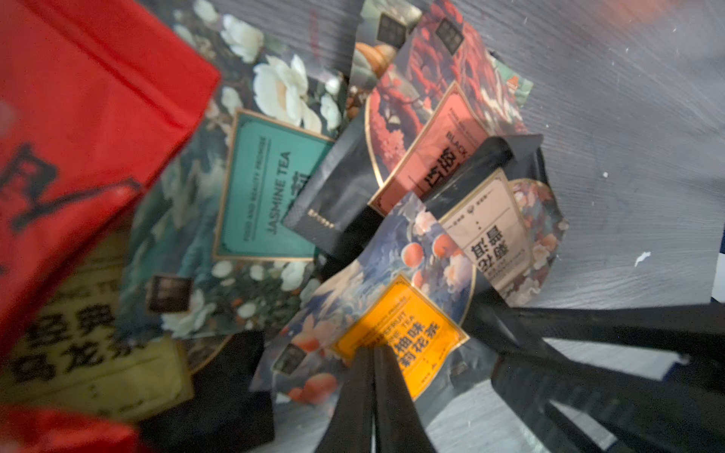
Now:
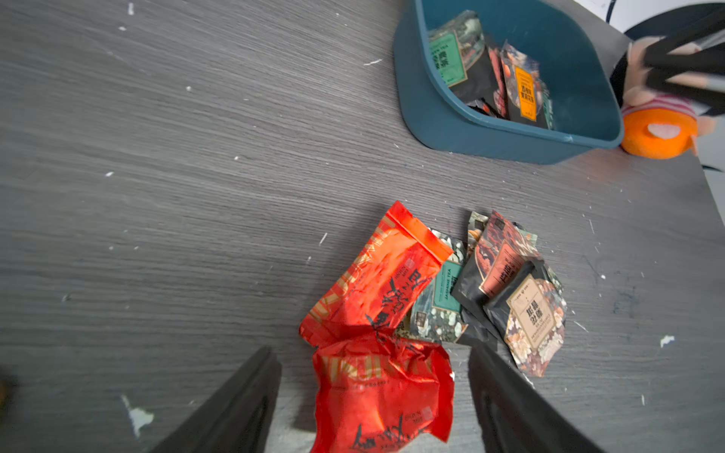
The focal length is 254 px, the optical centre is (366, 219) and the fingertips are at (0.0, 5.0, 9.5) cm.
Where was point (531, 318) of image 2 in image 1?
[480, 262]
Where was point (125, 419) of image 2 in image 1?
out of view
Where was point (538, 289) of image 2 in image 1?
[512, 202]
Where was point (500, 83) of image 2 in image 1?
out of view
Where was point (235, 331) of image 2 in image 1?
out of view
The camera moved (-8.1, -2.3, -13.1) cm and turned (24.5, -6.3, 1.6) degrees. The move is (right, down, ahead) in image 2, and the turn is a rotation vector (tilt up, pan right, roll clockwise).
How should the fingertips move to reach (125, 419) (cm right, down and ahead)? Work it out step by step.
In image 1: out of view, so can't triangulate
Estimated depth ≈ 12.5 cm
Right of the camera ≈ -12.0 cm
Down from the camera ≈ 9.2 cm
Offset = (right, down, depth) - fingertips = (-12.0, 9.2, 12.5) - (0.0, 5.0, 9.5) = (-12.0, 4.2, 3.0) cm
Would the fingertips close on that exact spot? no
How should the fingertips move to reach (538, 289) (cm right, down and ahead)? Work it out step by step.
In image 1: (512, 202)
Lens distortion: small, but non-square pixels can throw off triangulation
Estimated depth ≈ 21.5 cm
Right of the camera ≈ 14.5 cm
Down from the camera ≈ 5.5 cm
Offset = (right, down, depth) - fingertips = (14.5, 5.5, 21.5) - (0.0, 5.0, 9.5) = (14.5, 0.5, 12.0) cm
Would the fingertips close on that exact spot? no
